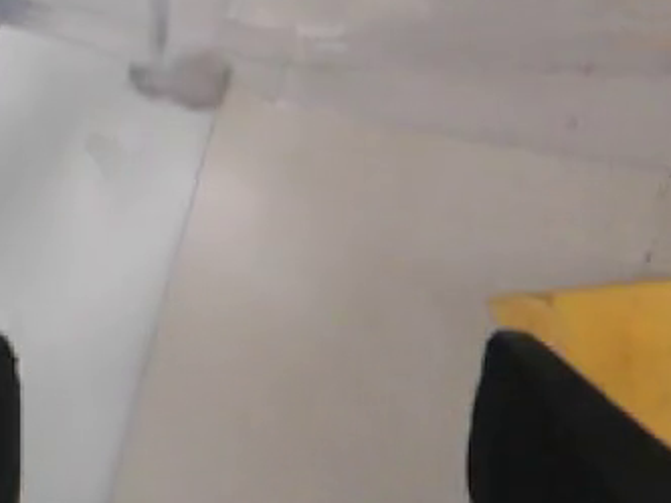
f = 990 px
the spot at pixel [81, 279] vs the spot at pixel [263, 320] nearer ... spot at pixel [263, 320]
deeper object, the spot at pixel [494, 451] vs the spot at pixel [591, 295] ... spot at pixel [591, 295]
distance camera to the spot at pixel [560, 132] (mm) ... 373
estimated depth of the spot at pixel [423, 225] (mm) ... 463
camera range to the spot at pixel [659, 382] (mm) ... 279
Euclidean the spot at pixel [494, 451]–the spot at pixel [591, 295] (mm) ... 163
